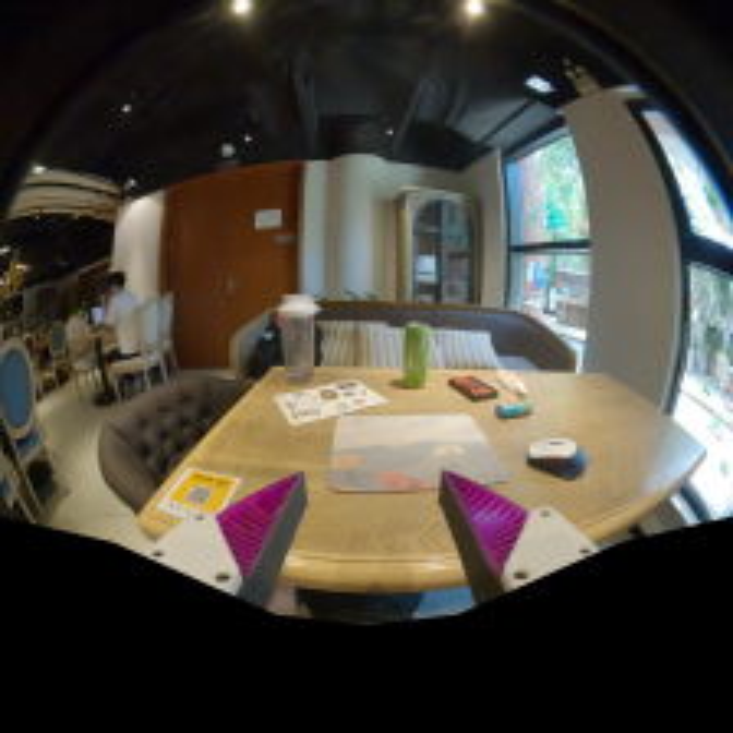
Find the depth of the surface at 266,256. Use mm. 3140 millimetres.
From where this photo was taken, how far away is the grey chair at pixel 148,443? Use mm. 624 millimetres.
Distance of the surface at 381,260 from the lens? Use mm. 3138 millimetres.
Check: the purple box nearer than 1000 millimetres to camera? No purple box in view.
